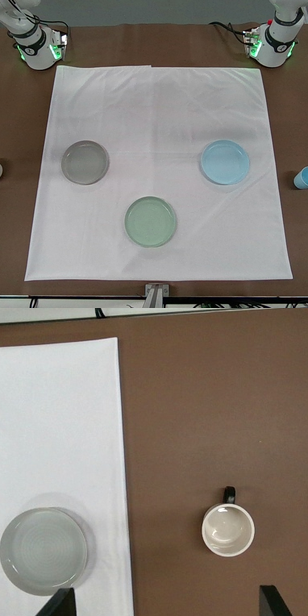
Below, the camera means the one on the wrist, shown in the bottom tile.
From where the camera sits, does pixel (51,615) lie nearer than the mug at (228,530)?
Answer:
yes
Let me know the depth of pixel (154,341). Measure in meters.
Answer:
It's roughly 0.675 m from the lens.
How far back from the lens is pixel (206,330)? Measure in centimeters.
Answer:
Close to 66.0 cm.
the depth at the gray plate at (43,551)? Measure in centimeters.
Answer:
That's 67.5 cm.
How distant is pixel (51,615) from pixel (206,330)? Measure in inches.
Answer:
roughly 25.6 in
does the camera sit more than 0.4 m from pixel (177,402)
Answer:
yes
